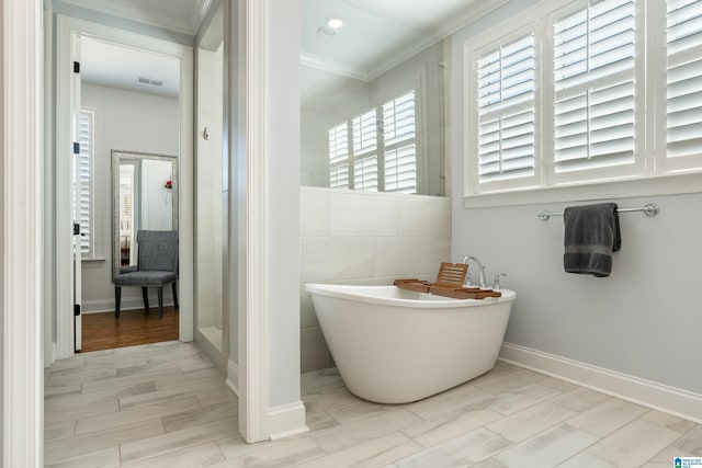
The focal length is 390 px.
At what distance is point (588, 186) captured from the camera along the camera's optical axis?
7.38 ft

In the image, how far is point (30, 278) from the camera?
1.23 m

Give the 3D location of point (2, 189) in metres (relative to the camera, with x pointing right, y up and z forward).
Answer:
(-1.06, 0.14, 1.21)

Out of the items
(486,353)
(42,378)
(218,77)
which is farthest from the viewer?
(218,77)

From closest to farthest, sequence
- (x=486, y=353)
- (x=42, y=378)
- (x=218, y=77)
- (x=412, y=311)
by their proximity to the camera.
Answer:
1. (x=42, y=378)
2. (x=412, y=311)
3. (x=486, y=353)
4. (x=218, y=77)

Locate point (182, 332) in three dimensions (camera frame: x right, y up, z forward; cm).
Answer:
(-140, -82, 329)

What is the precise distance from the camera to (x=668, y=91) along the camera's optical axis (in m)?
1.94

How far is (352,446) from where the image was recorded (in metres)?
1.59

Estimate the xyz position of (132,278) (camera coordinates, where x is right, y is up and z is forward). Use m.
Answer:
(-2.33, -0.48, 4.21)

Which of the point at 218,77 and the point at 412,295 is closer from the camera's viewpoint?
the point at 412,295

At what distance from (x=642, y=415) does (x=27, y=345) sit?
2520 mm

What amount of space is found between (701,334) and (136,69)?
524 centimetres

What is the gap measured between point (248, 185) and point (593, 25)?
2.13 m

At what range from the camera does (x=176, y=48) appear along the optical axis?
3.30 meters

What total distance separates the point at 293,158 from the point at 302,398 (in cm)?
125

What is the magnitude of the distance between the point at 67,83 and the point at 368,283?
263 centimetres

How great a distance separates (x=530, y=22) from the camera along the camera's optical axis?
2.56 m

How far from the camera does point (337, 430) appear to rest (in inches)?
68.2

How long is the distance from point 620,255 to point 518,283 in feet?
2.15

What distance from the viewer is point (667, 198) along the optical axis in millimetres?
1945

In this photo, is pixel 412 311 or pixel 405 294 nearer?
pixel 412 311

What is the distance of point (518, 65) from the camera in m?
2.64
